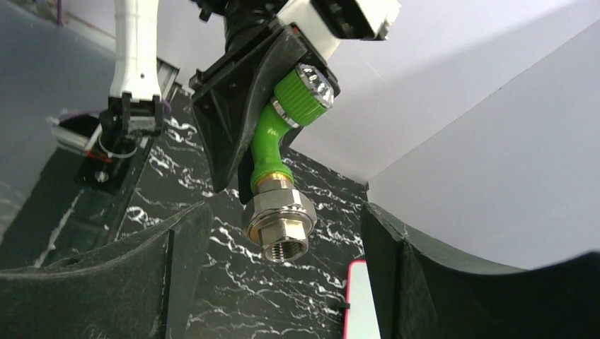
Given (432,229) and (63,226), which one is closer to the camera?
(63,226)

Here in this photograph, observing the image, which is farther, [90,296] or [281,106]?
[281,106]

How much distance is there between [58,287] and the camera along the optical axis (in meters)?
0.054

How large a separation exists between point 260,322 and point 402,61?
701 millimetres

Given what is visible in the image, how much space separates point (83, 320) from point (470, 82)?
0.979 metres

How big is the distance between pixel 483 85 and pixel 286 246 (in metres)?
0.903

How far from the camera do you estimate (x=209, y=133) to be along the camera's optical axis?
236 mm

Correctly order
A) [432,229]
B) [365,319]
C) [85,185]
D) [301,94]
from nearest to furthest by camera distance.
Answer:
[301,94] < [85,185] < [365,319] < [432,229]

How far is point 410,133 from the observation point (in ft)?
3.204

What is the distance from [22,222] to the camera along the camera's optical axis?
0.431 metres

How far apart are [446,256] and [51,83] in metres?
0.732

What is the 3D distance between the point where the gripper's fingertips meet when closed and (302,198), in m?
0.024

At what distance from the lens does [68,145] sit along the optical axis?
0.528 meters

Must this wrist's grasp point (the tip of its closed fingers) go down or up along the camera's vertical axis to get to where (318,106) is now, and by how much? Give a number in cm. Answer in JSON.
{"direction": "up", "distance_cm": 6.2}

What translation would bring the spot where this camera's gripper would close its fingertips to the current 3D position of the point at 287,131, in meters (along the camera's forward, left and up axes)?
(0.079, 0.002, 0.049)

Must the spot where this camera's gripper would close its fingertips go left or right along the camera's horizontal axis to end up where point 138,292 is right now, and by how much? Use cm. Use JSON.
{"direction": "left", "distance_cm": 3.5}

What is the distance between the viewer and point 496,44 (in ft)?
2.508

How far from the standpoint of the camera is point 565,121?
701 millimetres

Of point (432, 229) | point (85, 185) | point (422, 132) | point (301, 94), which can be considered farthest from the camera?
point (422, 132)

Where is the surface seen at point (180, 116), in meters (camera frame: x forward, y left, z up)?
(0.729, 0.287, 0.133)

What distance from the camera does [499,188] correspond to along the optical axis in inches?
29.94

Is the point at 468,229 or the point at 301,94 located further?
the point at 468,229

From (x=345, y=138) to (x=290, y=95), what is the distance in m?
0.801

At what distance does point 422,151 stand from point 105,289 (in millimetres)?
1032

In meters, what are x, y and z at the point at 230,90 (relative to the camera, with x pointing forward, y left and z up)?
(0.232, 0.053, 0.062)

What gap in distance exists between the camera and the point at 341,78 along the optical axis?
82.8cm

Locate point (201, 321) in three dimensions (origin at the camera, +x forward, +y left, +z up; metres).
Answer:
(0.509, 0.166, -0.249)
